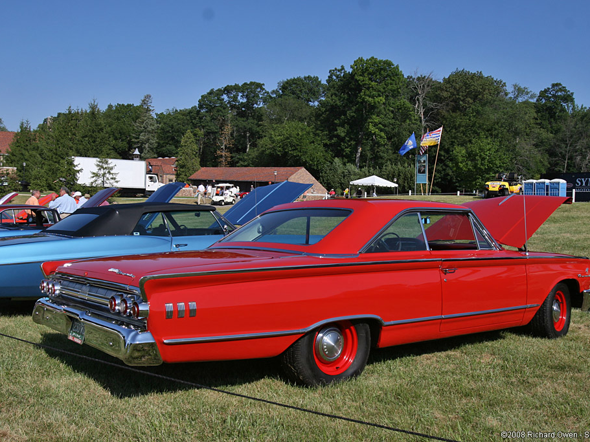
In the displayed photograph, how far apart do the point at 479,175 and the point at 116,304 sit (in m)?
58.5

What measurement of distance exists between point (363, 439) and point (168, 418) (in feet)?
3.98

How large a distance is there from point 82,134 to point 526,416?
52346 mm

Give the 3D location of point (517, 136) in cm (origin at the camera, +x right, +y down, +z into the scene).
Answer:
(3055, -1163, 7350)

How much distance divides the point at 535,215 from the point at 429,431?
14.0 ft

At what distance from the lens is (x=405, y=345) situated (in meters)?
5.36

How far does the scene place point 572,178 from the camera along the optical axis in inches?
1416

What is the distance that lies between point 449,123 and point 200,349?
244ft

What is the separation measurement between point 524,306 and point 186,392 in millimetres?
3246

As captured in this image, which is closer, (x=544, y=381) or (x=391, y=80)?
(x=544, y=381)

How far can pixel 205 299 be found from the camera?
3.34 m

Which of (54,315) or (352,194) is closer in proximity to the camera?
(54,315)

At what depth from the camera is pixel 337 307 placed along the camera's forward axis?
3799 millimetres

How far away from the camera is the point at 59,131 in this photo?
4161cm

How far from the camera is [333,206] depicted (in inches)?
181

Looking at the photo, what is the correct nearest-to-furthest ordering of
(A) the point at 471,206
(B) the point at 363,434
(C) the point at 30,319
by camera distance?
1. (B) the point at 363,434
2. (C) the point at 30,319
3. (A) the point at 471,206

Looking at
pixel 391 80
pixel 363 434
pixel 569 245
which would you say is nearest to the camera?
pixel 363 434

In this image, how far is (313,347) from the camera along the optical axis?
382cm

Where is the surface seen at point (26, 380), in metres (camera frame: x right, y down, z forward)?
(-2.00, 1.20, 4.09)

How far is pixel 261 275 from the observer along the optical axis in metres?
3.55

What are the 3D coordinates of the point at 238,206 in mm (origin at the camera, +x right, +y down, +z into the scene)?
(-1225, -310, 11802)

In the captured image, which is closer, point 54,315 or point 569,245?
point 54,315

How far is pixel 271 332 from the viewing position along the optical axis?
356 centimetres
